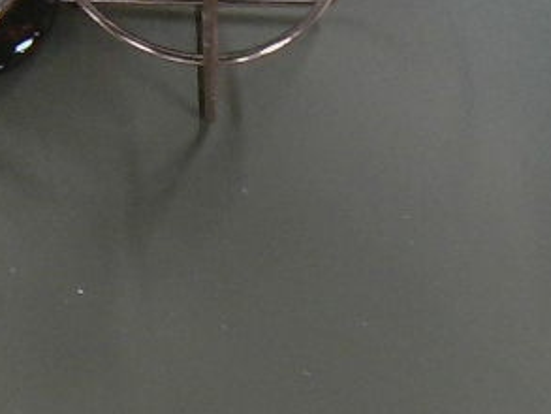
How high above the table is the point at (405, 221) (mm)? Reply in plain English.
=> Its height is 0 mm.
